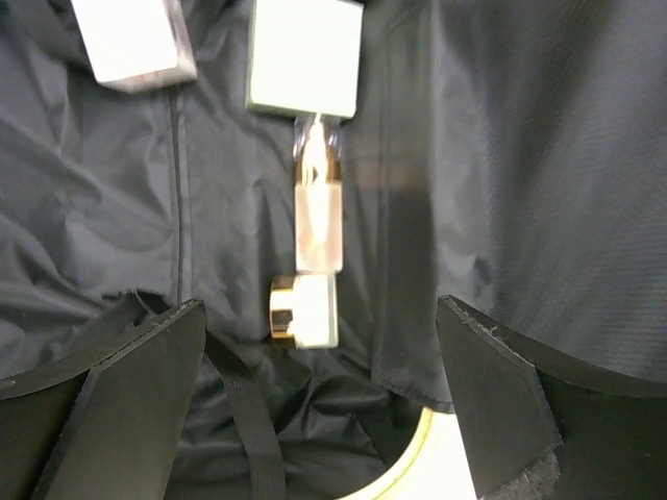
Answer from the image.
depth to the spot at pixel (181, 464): 29.9cm
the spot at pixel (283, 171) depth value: 32.7cm
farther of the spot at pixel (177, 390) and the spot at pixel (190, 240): the spot at pixel (190, 240)
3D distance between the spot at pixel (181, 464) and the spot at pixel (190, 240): 16.7cm
